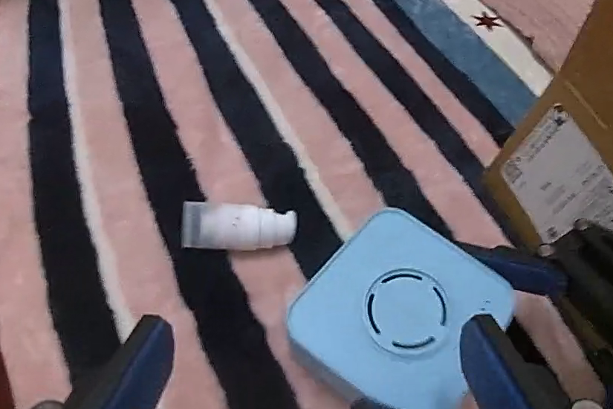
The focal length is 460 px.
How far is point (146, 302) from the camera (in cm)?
22.1
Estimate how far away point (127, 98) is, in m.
0.304
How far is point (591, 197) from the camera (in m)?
0.235
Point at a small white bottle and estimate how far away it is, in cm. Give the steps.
Pixel: (238, 225)
Opposite edges: (182, 224), (295, 232)
Span in the image = sqrt((295 - 182)**2 + (232 - 224)**2) = 113 px
True span ~ 6.3 cm
Distance from the camera = focal length * true span / span in the image = 460 * 6.3 / 113 = 25.6 cm
